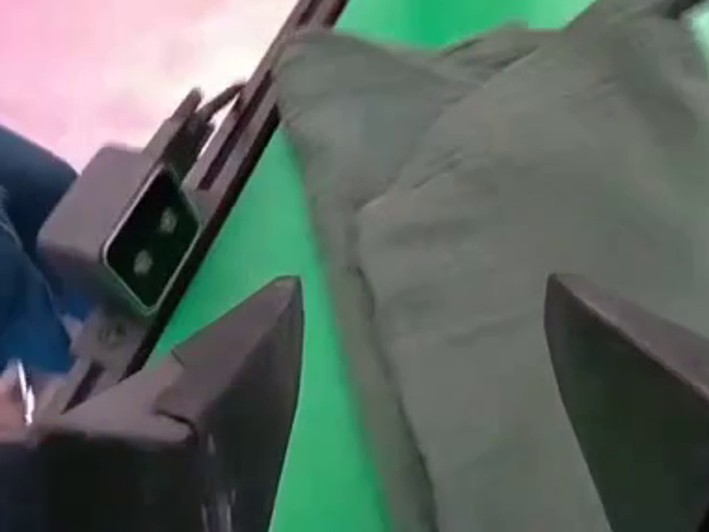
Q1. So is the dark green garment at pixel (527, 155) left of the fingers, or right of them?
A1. Right, no doubt.

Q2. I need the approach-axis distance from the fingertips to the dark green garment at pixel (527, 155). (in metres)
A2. The dark green garment at pixel (527, 155) is 0.166 m ahead.

